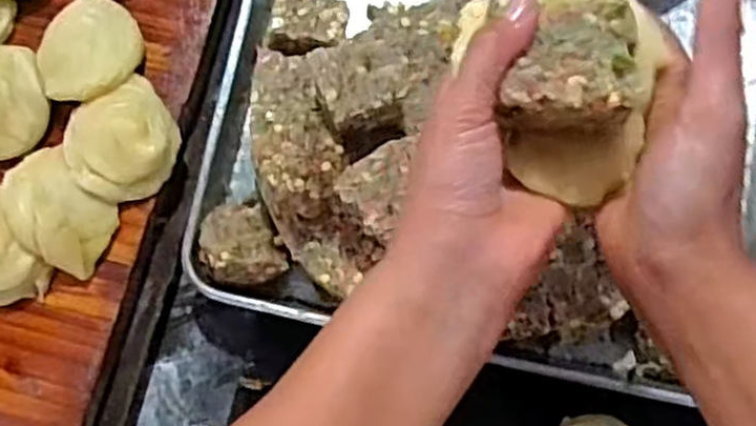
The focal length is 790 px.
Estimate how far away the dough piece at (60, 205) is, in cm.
56.7
